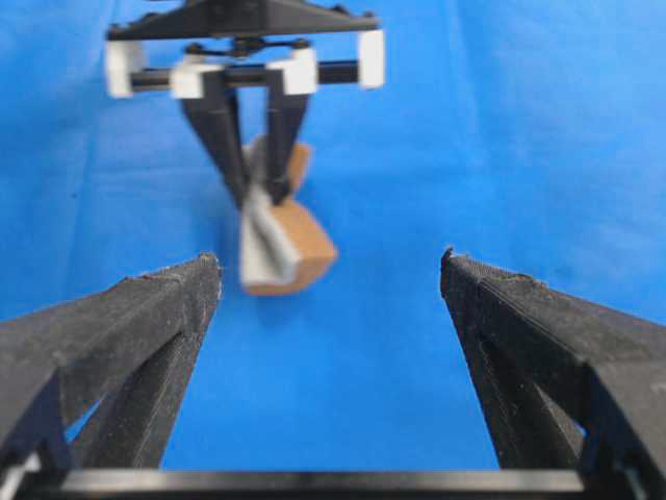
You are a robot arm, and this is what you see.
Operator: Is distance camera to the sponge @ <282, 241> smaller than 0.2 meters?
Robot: no
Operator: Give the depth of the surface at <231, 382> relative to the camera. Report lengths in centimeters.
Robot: 37.1 centimeters.
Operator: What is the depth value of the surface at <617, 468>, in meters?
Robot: It's about 0.086 meters away.
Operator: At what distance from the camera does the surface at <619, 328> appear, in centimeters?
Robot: The camera is 10.6 centimeters from the surface at <619, 328>.
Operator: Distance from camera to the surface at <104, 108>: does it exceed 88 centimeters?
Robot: no
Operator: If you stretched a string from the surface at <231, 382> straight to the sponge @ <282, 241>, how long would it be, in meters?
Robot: It's about 0.092 meters.
